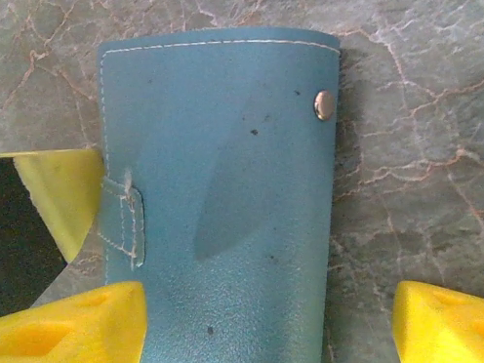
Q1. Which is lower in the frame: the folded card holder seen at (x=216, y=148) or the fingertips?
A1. the fingertips

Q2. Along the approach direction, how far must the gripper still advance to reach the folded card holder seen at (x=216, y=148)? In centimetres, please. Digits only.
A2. 1.3

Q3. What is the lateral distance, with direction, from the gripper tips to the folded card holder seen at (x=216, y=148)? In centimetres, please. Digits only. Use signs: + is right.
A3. -1.3

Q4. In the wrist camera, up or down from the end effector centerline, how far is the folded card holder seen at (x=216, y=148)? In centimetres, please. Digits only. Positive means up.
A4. 3.5

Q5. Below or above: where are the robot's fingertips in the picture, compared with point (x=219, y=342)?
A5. above

